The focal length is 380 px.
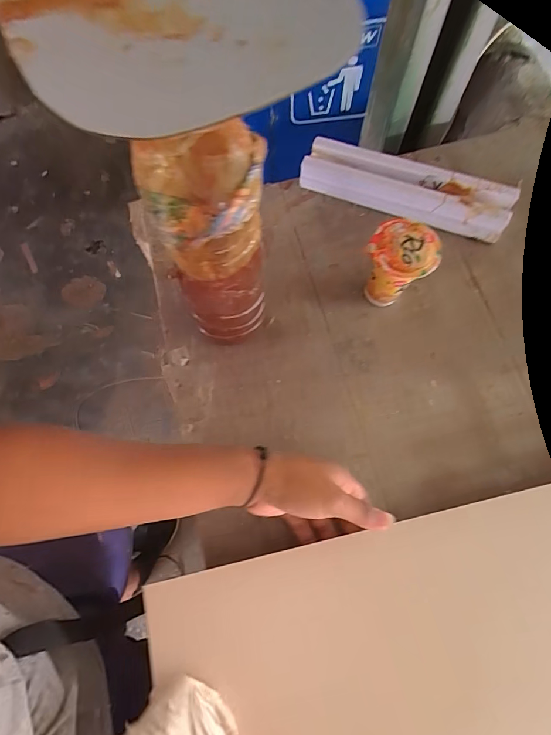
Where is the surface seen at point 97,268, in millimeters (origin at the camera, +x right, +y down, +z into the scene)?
(-686, -383, 1470)

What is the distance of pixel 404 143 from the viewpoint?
599 mm

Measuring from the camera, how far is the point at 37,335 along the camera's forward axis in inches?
54.49

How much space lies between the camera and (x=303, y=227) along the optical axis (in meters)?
0.528

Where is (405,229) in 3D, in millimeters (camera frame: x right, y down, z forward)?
(138, -146, 403)

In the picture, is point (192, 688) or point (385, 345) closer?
point (192, 688)

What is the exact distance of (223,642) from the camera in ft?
1.145

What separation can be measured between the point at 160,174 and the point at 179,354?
251mm

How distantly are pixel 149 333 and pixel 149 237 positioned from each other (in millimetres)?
909

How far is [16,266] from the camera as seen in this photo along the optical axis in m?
1.483

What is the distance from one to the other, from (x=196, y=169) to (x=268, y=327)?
257mm

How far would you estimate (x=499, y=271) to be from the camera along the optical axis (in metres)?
0.498

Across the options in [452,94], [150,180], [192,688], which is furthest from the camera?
[452,94]

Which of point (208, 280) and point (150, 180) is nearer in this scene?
point (150, 180)

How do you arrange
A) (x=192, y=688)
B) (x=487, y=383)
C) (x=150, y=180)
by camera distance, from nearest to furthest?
1. (x=150, y=180)
2. (x=192, y=688)
3. (x=487, y=383)

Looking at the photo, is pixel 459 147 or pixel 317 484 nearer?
pixel 317 484

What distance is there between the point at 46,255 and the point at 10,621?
151.1 centimetres

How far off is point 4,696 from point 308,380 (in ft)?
1.156

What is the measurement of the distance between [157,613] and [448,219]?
0.553 metres

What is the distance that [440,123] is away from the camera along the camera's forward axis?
58.2 centimetres

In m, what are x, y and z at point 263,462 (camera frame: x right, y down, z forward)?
(-0.010, 0.079, 0.315)

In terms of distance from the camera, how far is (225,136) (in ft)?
0.678

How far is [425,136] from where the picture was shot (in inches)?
23.57
